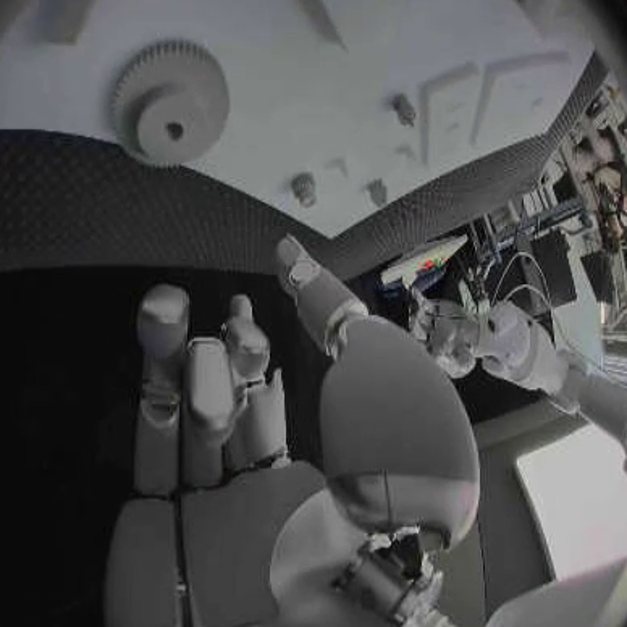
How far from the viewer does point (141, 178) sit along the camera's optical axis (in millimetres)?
110

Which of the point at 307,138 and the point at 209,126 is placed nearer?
the point at 209,126

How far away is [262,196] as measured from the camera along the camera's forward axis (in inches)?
7.61

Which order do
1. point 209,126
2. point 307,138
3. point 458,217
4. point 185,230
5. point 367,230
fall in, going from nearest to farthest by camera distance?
point 209,126 → point 307,138 → point 185,230 → point 367,230 → point 458,217

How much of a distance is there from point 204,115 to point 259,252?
230mm

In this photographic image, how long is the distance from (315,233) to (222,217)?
0.520 ft

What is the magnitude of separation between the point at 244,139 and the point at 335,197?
138 mm

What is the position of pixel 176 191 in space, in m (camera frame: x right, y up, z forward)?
(-0.104, 0.079, 0.139)

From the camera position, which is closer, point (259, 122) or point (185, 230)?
point (259, 122)

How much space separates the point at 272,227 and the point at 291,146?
0.379 ft

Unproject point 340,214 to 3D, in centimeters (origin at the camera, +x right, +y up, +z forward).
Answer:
(3.8, 10.9, 28.8)

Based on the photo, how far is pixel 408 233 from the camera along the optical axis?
48.8cm

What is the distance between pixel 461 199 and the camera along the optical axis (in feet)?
1.22

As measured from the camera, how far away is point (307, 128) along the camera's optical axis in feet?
0.46

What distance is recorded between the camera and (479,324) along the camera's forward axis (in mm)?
305

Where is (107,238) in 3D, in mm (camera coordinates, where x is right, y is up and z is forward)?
(-174, 57, 129)

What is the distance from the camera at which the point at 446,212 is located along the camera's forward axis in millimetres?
425

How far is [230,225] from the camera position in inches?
8.54

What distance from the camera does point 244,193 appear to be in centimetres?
18.2

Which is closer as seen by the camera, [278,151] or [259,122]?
[259,122]

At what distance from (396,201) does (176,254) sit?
31.1 cm

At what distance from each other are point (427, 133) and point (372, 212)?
0.15m

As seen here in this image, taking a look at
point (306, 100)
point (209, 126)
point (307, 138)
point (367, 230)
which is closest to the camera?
point (209, 126)
